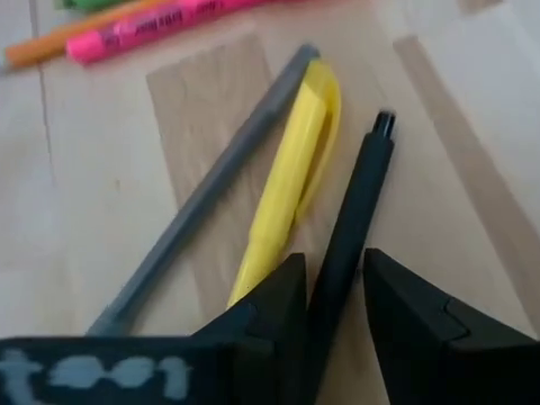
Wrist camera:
[request] Determine whether the point at (116, 318) or the point at (86, 106) is closer to the camera.
[reply] the point at (116, 318)
[request] What depth would a depth sensor at the camera report for the point at (222, 104), in centimetres?
[reply] 12.2cm
[request] For this photo, is the point at (177, 250) or the point at (2, 146) closer to the camera?
[reply] the point at (177, 250)
[request] Let me know the depth of the point at (352, 236). Report lengths in centimetres.
[reply] 10.0cm
